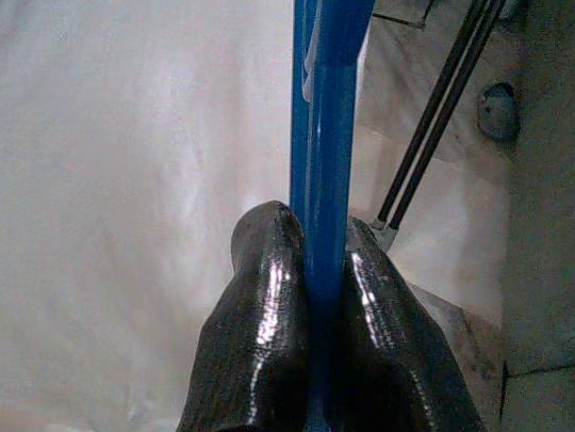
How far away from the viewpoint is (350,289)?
66mm

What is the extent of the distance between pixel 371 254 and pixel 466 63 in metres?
0.594

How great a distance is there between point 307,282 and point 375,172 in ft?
2.917

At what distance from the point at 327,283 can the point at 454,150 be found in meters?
0.977

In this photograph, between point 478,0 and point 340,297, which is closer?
point 340,297

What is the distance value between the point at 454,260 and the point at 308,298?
852mm

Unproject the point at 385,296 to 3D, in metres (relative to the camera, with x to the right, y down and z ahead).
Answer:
(0.014, 0.012, 0.064)

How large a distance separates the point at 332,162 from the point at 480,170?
38.41 inches

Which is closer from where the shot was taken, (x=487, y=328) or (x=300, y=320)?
(x=300, y=320)

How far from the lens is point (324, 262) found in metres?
0.065

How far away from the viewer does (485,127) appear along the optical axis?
0.987 metres

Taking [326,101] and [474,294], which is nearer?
[326,101]

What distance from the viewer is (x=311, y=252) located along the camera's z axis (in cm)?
6.6

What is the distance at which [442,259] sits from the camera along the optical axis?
0.850 metres

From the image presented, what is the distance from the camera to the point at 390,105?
100.0 cm

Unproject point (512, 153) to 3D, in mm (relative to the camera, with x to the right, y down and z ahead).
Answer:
(492, -137, 967)

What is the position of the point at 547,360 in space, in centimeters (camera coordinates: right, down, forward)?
(33.6, 18.6, 56.8)

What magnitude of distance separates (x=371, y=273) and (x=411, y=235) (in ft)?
2.736

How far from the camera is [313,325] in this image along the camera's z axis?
0.067 meters

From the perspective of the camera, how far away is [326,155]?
0.061m

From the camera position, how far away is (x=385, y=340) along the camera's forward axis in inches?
2.31

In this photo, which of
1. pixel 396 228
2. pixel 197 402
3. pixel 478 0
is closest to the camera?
pixel 197 402

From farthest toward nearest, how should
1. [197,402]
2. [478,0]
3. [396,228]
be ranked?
[396,228] → [478,0] → [197,402]
